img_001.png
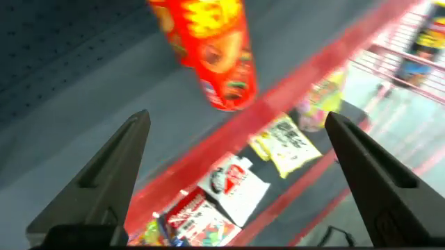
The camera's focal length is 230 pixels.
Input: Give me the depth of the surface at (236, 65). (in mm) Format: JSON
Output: {"estimate_mm": 239}
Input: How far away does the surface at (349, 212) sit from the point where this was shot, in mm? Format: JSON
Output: {"estimate_mm": 1001}
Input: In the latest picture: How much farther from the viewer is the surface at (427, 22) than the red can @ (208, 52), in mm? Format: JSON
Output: {"estimate_mm": 266}
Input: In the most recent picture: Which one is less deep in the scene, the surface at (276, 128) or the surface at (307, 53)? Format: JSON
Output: {"estimate": "surface at (307, 53)"}
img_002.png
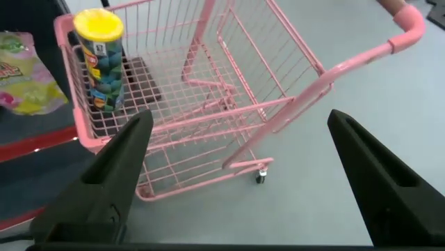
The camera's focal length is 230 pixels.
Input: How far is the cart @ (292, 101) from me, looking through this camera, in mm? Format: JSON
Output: {"estimate_mm": 484}
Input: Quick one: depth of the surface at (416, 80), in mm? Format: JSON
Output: {"estimate_mm": 1647}
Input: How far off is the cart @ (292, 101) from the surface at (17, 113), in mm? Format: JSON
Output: {"estimate_mm": 666}
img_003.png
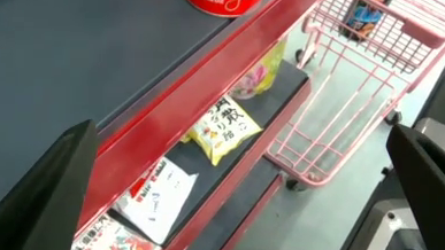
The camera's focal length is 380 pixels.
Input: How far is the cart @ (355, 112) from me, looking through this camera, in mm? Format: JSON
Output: {"estimate_mm": 1472}
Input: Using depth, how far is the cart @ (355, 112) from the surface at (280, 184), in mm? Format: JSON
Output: {"estimate_mm": 456}
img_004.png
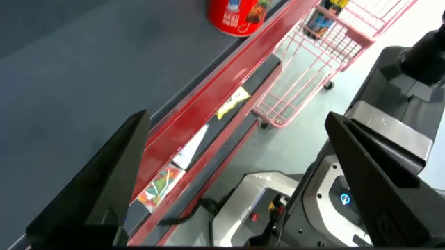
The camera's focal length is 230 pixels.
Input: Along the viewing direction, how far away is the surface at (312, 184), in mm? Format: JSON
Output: {"estimate_mm": 364}
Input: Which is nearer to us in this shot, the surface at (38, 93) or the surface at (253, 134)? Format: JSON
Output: {"estimate": "surface at (38, 93)"}
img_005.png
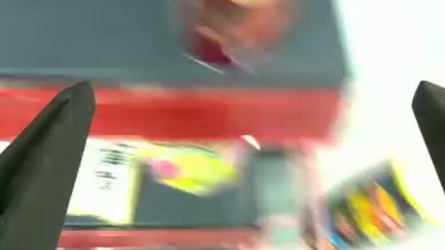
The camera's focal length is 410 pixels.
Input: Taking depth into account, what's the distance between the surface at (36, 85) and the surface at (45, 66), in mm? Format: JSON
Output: {"estimate_mm": 13}
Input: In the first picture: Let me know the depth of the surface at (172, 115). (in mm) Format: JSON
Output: {"estimate_mm": 309}
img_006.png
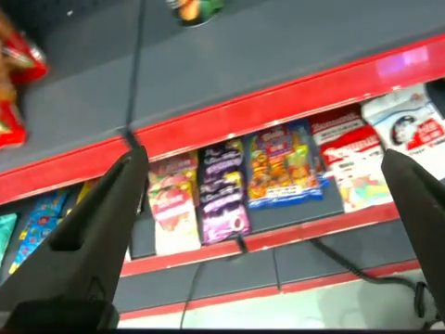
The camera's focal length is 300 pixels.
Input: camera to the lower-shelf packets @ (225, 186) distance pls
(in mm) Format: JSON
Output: {"estimate_mm": 733}
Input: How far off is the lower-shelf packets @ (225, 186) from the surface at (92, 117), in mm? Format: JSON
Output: {"estimate_mm": 402}
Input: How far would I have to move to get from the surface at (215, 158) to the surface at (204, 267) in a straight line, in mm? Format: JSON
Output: {"estimate_mm": 489}
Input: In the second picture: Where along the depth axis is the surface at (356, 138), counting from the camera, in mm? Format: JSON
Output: {"estimate_mm": 90}
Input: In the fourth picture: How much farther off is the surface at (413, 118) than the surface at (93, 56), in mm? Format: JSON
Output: {"estimate_mm": 201}
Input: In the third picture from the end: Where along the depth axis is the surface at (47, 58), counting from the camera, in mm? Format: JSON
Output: {"estimate_mm": 205}
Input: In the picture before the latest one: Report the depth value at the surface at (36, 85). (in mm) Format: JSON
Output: {"estimate_mm": 240}
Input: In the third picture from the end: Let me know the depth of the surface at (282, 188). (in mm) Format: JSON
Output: {"estimate_mm": 944}
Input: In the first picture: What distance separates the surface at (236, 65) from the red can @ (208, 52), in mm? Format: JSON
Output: {"estimate_mm": 32}
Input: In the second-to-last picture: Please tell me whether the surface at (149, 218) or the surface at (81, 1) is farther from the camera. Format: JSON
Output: {"estimate": "surface at (149, 218)"}
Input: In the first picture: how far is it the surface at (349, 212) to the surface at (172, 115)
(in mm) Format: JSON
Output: {"estimate_mm": 1013}
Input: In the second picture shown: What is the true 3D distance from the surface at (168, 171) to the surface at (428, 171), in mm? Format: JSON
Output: {"estimate_mm": 1423}
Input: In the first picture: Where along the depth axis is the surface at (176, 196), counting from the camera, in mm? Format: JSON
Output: {"estimate_mm": 274}
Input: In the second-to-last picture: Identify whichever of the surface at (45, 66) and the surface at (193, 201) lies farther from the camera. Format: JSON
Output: {"estimate": "surface at (193, 201)"}
